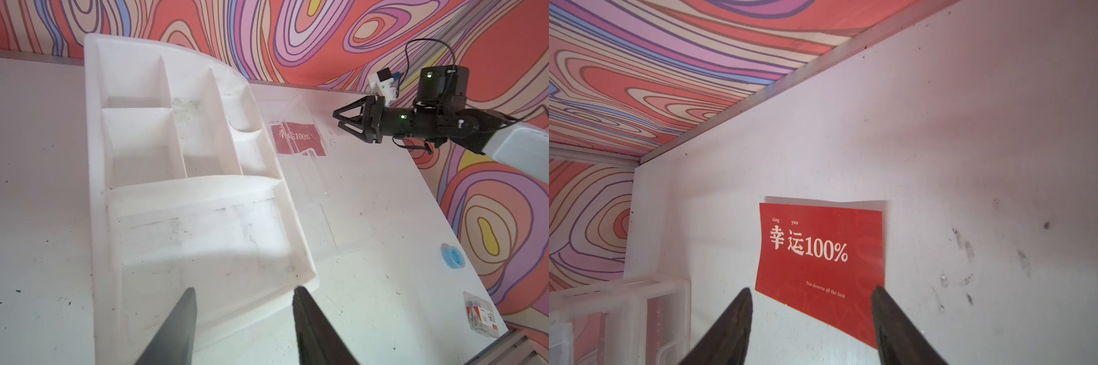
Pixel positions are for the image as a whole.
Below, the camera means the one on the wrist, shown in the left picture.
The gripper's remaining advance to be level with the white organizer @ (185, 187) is 98 millimetres.
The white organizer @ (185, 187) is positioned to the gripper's left.
